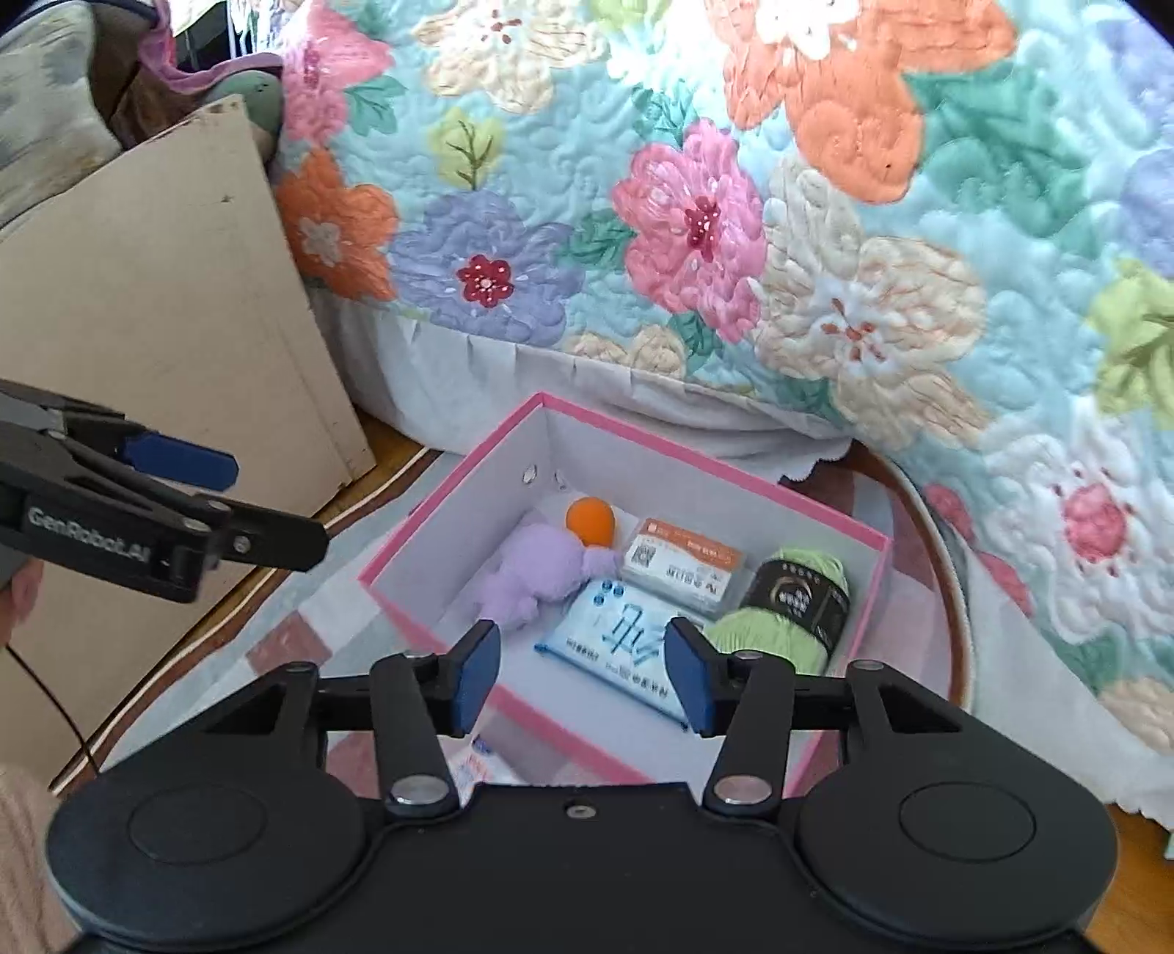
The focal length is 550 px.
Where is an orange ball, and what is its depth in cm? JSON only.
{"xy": [591, 519], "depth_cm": 42.9}
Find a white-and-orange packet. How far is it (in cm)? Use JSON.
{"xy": [687, 562], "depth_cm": 39.9}
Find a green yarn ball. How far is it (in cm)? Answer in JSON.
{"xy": [793, 610], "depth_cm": 32.4}
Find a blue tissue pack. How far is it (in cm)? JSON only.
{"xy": [624, 639], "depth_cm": 38.4}
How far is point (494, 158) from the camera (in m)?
0.334
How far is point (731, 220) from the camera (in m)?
0.286
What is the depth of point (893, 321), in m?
0.217
